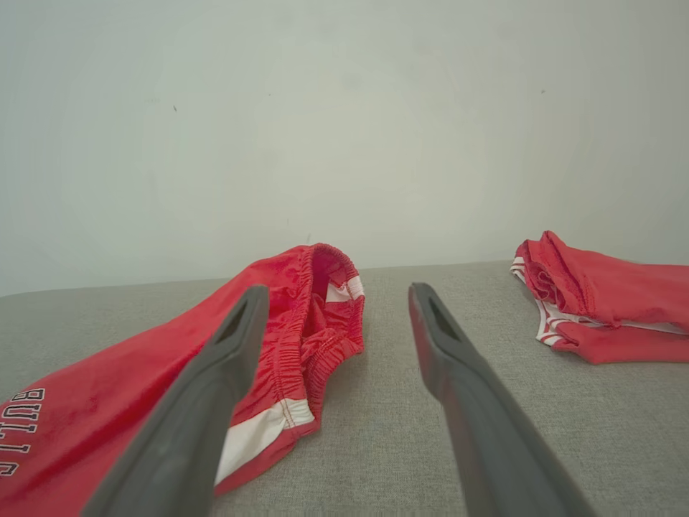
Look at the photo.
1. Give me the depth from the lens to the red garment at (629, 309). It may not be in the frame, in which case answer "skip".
Looks like 27.2 centimeters.
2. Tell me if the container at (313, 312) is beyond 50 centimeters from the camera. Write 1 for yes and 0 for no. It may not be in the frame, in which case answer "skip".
skip
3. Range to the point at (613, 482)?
That's 18.1 centimeters.
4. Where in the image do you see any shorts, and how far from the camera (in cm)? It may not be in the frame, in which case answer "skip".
(128, 401), 23.4 centimeters
